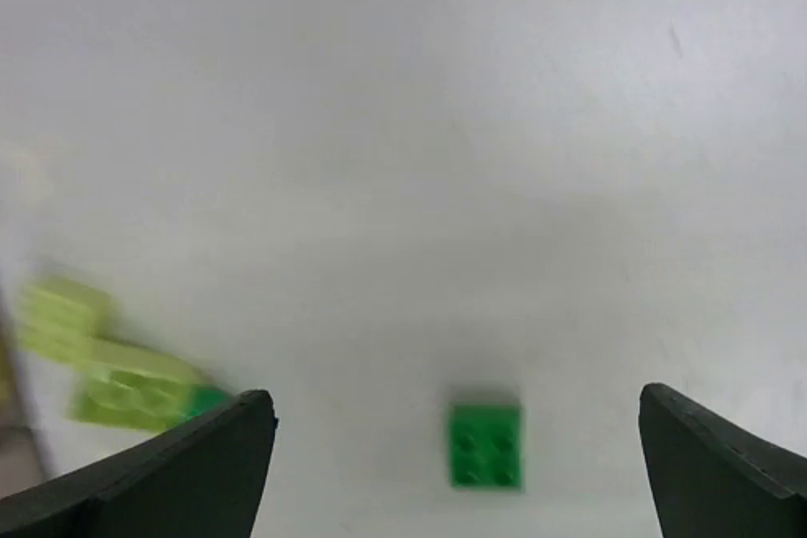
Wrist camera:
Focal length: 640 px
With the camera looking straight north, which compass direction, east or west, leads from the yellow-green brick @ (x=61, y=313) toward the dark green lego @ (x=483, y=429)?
east
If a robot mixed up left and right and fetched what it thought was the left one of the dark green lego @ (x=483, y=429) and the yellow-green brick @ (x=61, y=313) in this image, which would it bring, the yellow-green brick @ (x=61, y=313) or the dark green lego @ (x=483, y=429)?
the dark green lego
